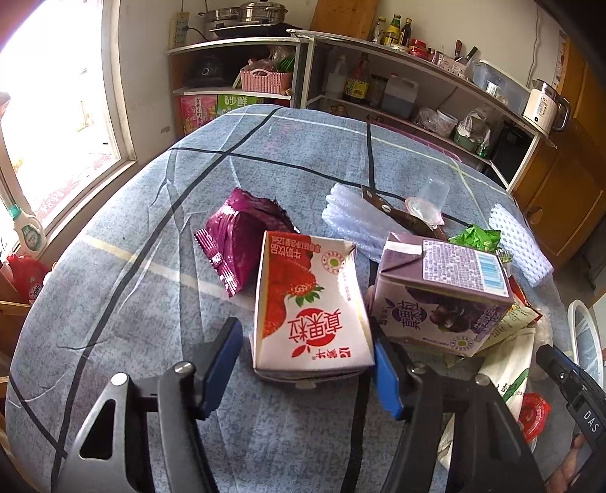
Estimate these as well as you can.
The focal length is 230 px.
hey which is further back, the surface at (x=121, y=198) or the surface at (x=188, y=377)
the surface at (x=121, y=198)
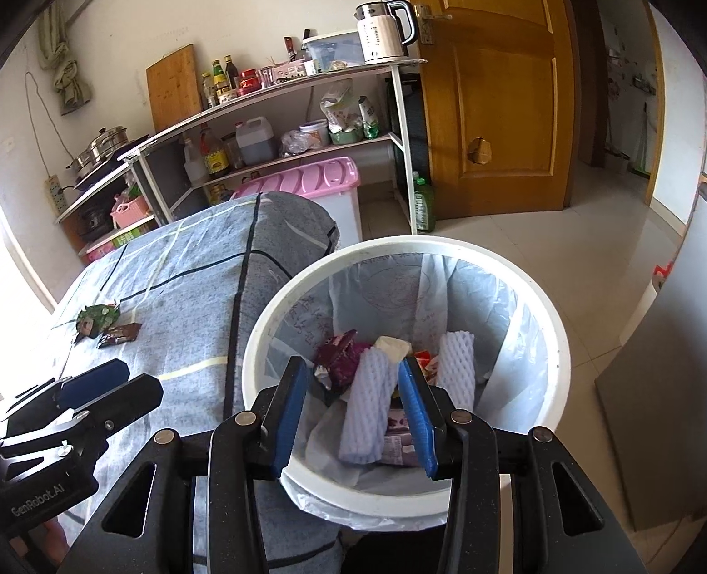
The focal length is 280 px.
hey which is further back, the surface at (x=545, y=192) or the surface at (x=200, y=451)
the surface at (x=545, y=192)
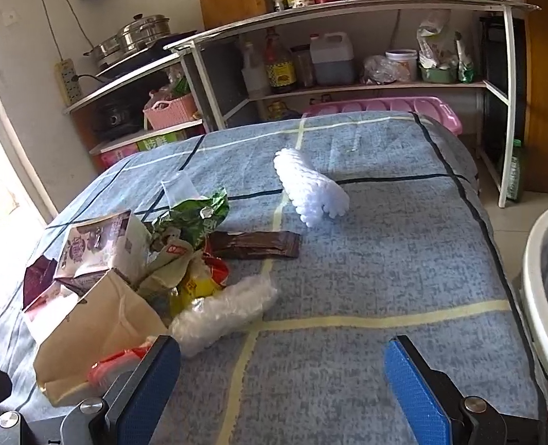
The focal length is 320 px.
hey which is further back, the surface at (x=318, y=0) or the surface at (x=294, y=40)
the surface at (x=294, y=40)
